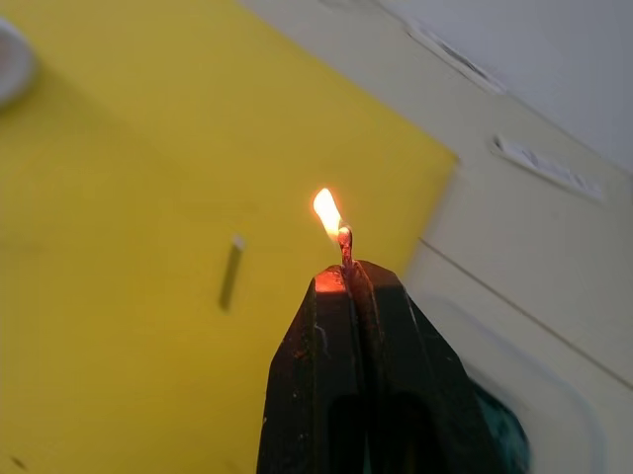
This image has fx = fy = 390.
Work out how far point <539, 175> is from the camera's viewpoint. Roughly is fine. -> It's roughly 51 centimetres from the lens.
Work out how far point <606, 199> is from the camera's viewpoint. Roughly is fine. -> It's roughly 56 centimetres from the lens.
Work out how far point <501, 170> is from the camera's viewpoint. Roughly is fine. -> It's roughly 48 centimetres from the lens.
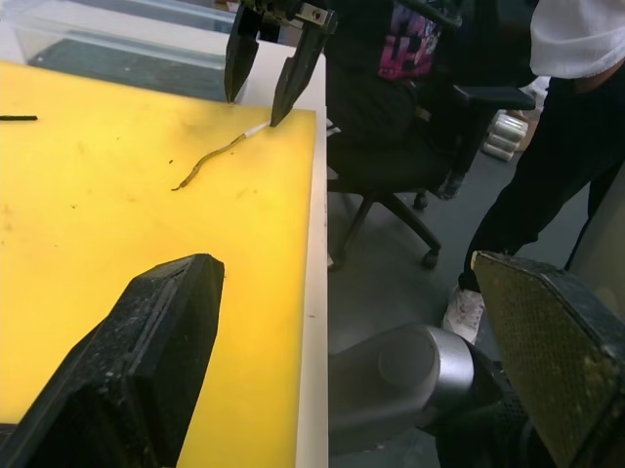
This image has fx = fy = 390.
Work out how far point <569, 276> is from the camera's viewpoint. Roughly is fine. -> It's roughly 8 centimetres from the lens.
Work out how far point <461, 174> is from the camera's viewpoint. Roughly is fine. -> It's roughly 97 centimetres from the lens.
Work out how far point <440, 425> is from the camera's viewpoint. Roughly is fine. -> It's roughly 32 centimetres from the lens.
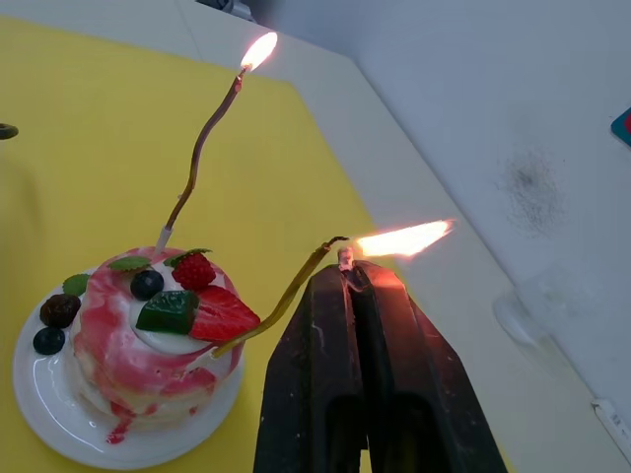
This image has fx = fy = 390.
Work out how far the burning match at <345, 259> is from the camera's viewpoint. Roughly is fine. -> It's roughly 9 centimetres from the lens.
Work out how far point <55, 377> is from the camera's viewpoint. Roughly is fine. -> It's roughly 19 centimetres from the lens.
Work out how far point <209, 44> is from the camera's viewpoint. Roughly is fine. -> It's roughly 55 centimetres from the lens.
